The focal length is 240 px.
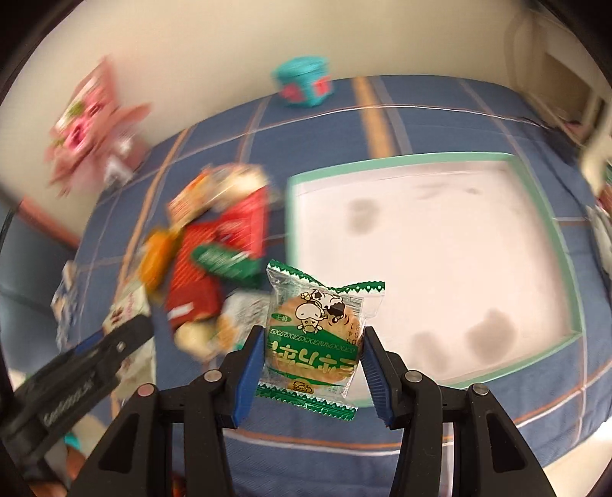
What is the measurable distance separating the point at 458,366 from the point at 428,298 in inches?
2.69

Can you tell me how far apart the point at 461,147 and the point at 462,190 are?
8.3 centimetres

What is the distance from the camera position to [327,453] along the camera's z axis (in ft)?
0.52

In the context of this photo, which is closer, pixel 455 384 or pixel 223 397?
pixel 223 397

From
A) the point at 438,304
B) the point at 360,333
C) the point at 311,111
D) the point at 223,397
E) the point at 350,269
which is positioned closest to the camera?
the point at 223,397

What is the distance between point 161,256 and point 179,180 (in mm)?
182

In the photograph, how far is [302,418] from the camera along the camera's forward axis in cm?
17.6

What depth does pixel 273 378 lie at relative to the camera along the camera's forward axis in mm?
104

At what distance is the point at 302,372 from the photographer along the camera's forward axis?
0.10 m

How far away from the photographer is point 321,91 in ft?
1.10

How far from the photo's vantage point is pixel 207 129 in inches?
16.67

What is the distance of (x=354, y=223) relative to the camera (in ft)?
0.78

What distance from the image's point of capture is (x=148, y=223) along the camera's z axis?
1.146ft

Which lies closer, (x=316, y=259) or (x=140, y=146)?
(x=316, y=259)

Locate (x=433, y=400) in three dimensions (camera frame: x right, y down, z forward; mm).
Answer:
(40, 43, 60)

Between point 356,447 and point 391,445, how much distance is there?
2.9cm

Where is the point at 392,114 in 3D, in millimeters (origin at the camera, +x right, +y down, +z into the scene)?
(127, -237, 288)
